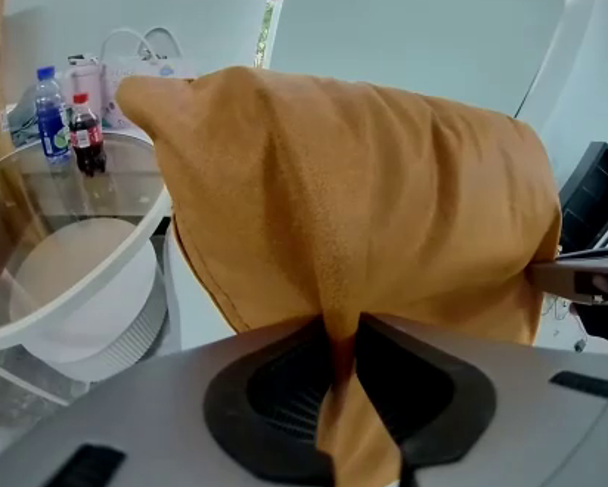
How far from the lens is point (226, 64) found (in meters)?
0.69

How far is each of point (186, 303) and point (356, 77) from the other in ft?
3.04

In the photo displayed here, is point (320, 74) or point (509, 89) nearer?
point (320, 74)

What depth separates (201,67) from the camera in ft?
2.18

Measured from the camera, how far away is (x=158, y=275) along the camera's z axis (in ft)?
1.81

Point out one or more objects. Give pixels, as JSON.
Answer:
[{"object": "orange fabric", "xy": [351, 233]}]

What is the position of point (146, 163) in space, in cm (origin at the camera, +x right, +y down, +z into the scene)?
(-38.8, -18.3, 47.8)

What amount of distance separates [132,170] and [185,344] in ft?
1.39

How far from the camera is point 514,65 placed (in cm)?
72.1

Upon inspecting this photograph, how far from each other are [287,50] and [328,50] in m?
0.15

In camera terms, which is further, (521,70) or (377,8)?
(521,70)

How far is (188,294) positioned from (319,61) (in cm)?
83.2

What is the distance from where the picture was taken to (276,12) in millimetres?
516

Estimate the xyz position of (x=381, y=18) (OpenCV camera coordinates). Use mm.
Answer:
(259, -834, 553)

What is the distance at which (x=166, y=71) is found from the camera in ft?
1.75

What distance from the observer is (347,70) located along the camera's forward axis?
695 millimetres

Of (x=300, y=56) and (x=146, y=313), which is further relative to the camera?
(x=300, y=56)

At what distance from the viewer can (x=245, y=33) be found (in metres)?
0.61
